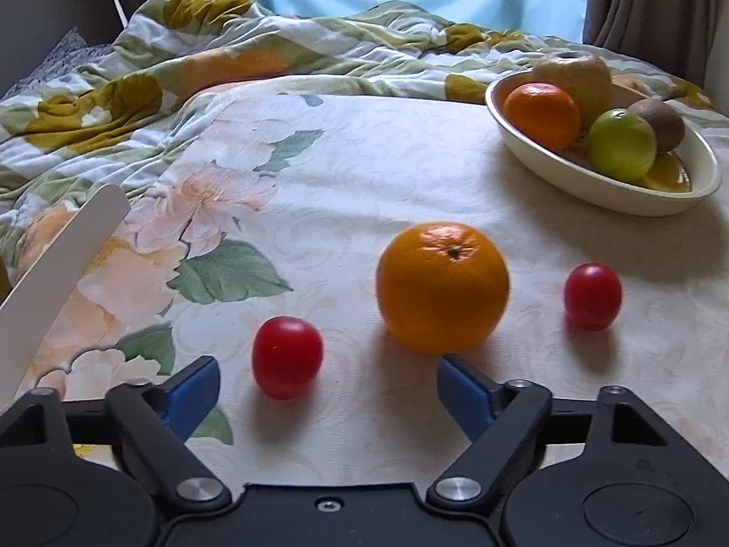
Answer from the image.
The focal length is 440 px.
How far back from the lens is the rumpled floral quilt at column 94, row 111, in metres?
approximately 0.822 metres
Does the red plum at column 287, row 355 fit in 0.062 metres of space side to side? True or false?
true
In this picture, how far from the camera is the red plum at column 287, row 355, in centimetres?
approximately 16.9 centimetres
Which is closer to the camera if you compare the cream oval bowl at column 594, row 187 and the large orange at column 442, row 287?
the large orange
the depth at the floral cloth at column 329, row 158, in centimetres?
approximately 30.9 centimetres
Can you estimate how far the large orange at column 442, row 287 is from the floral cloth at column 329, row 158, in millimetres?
approximately 175 millimetres
